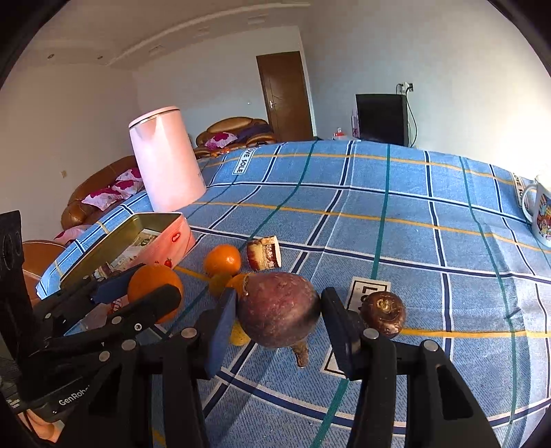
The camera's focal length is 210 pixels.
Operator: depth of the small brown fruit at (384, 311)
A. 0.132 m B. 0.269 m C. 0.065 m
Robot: A
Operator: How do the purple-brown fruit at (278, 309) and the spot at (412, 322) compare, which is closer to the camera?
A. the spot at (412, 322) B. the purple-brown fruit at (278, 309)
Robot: B
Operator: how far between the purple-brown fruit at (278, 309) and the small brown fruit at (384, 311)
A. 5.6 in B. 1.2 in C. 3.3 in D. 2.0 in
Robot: C
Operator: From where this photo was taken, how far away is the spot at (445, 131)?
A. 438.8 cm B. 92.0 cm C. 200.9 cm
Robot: B
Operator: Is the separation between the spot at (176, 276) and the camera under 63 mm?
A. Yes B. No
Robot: B
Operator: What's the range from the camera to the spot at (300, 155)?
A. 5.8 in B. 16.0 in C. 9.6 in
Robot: B
